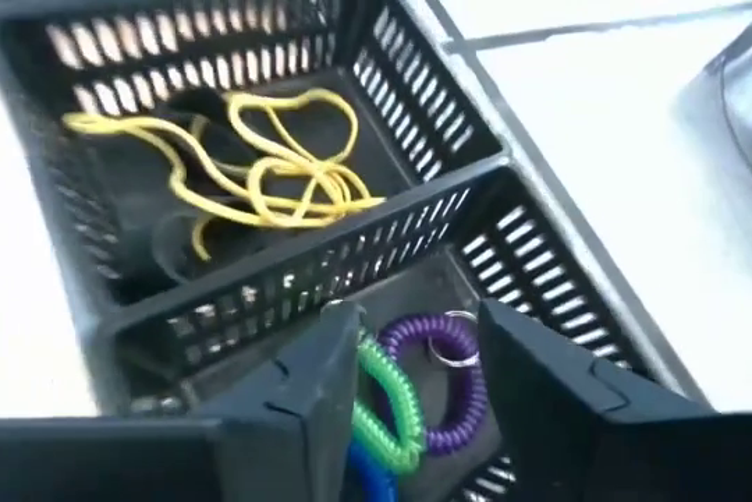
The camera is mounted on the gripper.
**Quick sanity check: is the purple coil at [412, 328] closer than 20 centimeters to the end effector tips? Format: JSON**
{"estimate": true}

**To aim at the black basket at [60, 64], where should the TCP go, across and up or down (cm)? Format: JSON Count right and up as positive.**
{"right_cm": -12.7, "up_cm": 6.1}

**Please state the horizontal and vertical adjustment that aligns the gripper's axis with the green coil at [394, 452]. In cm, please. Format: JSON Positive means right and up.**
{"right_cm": -0.7, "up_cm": -7.0}

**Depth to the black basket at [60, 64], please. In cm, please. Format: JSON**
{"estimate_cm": 16.1}

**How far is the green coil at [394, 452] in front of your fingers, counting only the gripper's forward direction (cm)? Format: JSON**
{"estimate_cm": 3.2}

